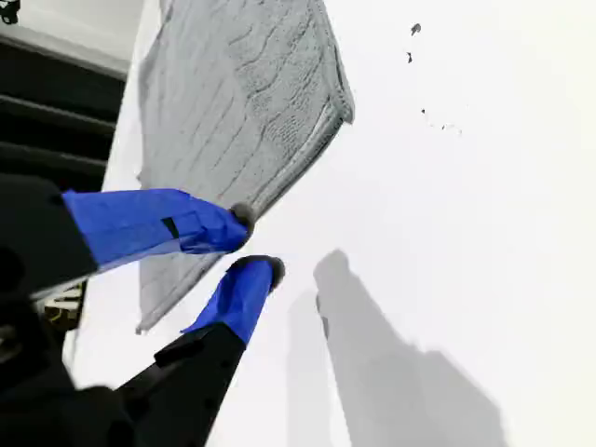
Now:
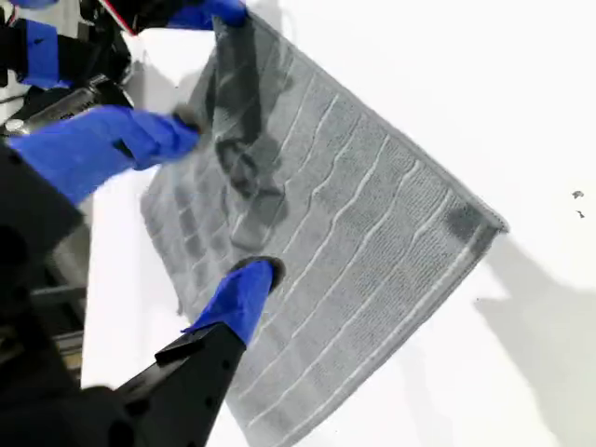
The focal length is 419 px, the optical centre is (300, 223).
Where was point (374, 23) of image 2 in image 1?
out of view
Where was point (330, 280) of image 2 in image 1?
[217, 139]
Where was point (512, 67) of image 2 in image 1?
out of view
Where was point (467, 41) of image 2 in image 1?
out of view
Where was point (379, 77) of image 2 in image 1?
out of view
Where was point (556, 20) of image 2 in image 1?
out of view
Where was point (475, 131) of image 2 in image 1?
out of view
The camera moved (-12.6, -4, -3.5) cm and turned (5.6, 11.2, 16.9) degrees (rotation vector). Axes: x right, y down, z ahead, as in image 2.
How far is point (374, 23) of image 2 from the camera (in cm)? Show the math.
Match in image 1: out of view, so can't triangulate
Estimated depth ≈ 24.5 cm
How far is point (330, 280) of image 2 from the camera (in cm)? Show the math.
Match in image 1: (217, 139)
Lens distortion: small
Corrected for the turn = (217, 139) rotated by (-5.6, -11.2, -16.9) degrees = (114, 218)
Shift in x = 114 - 330 = -216 px
Pixels from centre = 114 - 300 = -186 px
Depth = (focal length × move right - pixels from centre × move ahead) / shift = (419 × (-12.6) - (-186) × (-3.5)) / (-216) = (-5279.4 - 651) / (-216) = -5930.4 / (-216) = 27.5 cm
